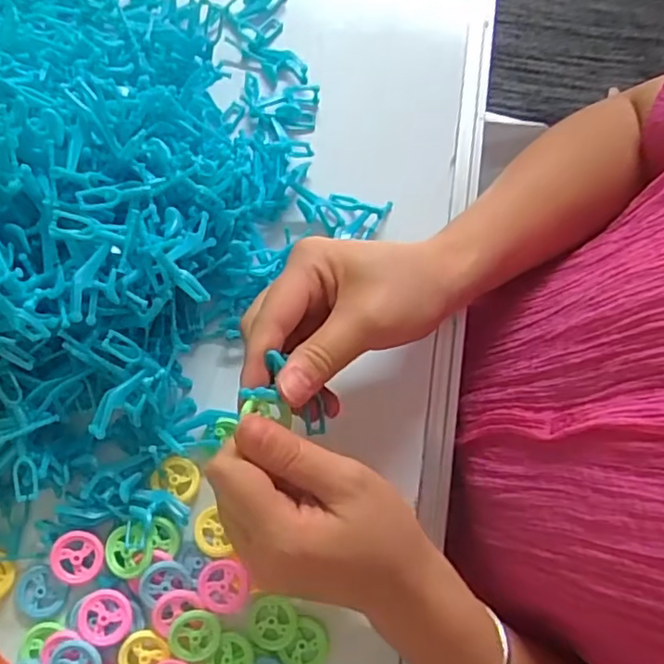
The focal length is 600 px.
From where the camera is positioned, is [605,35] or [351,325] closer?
[351,325]

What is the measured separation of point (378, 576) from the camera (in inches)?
10.61

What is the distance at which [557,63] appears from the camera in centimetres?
109.9

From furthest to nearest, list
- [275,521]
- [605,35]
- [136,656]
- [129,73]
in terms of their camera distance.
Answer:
[605,35] > [129,73] > [136,656] > [275,521]

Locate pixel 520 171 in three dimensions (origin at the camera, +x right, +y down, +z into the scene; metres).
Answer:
(0.117, -0.100, 0.392)

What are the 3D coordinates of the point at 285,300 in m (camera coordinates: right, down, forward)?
(-0.023, -0.014, 0.286)

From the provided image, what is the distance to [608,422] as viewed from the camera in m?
0.29

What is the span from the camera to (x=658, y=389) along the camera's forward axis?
280mm

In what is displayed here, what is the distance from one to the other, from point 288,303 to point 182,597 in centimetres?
18.0

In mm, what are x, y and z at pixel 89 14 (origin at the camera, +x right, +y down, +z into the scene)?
(-175, -228, 425)

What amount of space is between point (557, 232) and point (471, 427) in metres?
0.14

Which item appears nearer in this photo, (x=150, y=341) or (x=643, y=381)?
(x=643, y=381)

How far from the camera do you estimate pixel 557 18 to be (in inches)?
44.39

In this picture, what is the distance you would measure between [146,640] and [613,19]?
1247 mm

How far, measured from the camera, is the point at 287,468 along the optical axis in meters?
0.26

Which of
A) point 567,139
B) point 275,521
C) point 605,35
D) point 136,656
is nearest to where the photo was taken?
point 275,521

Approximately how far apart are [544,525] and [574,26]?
108.3 cm

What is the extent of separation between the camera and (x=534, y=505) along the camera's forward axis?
31.6 cm

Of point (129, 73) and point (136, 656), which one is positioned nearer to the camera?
point (136, 656)

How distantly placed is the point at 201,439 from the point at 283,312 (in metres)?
0.12

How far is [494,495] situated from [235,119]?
1.002 ft

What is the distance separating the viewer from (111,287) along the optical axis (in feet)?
1.00

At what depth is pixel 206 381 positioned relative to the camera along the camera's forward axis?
1.248 ft
